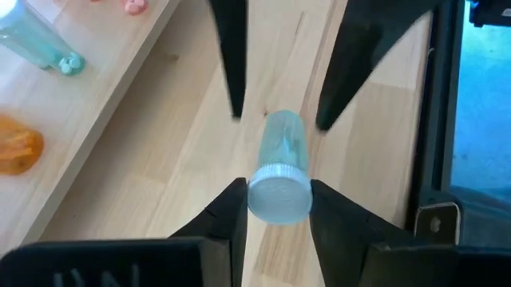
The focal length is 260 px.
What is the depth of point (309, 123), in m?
0.227
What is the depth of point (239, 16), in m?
0.097
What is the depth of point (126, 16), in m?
0.241
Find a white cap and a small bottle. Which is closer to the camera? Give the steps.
White cap: at (279, 184), depth ≈ 9.6 cm
Small bottle: at (29, 37), depth ≈ 18.7 cm
Comparison: 9.6 < 18.7
Closer: white cap
